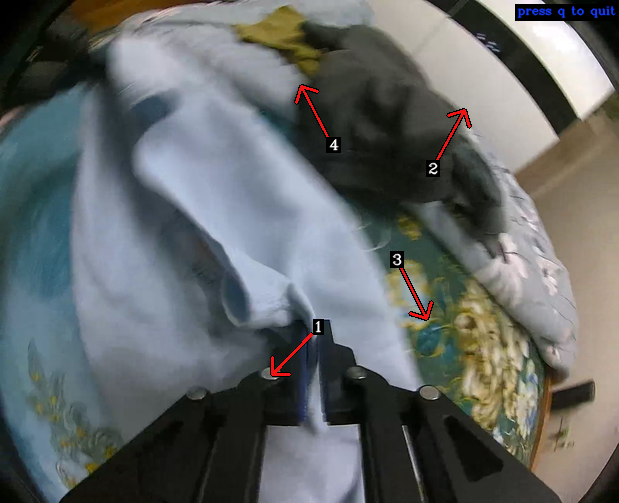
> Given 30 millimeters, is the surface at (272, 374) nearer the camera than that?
No
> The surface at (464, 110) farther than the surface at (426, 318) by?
By about 761 millimeters.
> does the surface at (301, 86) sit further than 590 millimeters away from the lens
No
